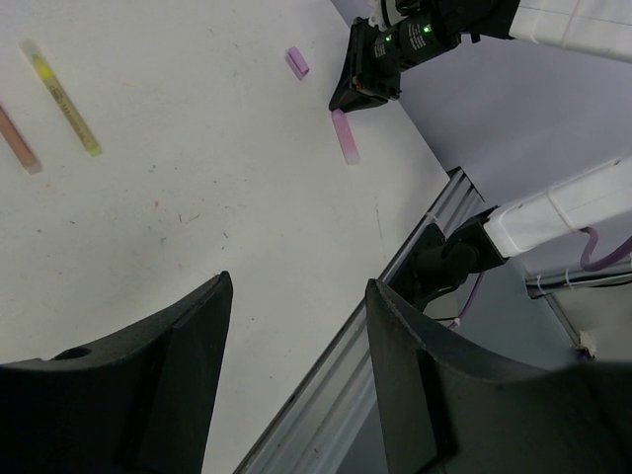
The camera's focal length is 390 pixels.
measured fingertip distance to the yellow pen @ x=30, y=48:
15.5 in
